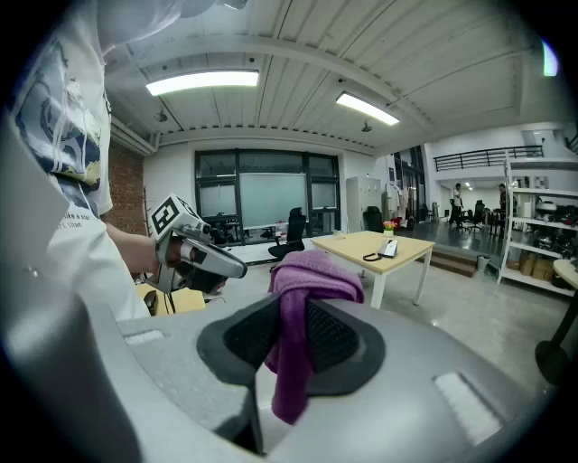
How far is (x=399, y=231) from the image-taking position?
3565 millimetres

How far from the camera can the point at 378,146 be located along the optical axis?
310.8cm

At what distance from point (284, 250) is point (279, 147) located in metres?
2.274

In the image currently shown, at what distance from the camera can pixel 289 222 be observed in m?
2.473

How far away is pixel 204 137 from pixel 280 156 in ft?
5.447

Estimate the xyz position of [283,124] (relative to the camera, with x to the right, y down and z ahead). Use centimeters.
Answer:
(-22.1, -202.9, 228.7)

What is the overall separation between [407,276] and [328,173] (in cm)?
291.1

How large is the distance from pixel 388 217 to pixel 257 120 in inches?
155.04

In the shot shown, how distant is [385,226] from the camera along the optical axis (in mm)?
1474

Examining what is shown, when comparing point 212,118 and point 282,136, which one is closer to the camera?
point 212,118

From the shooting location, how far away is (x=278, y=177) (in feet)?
9.798

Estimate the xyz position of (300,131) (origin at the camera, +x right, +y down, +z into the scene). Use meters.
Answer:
(0.124, -2.111, 2.617)

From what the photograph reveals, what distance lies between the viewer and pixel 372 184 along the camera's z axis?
116.49 inches

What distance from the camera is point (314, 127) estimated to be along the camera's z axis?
8.083 ft

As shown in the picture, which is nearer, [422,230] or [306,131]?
[306,131]

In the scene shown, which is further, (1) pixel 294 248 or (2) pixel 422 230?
(2) pixel 422 230

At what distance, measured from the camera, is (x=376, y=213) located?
2.838m
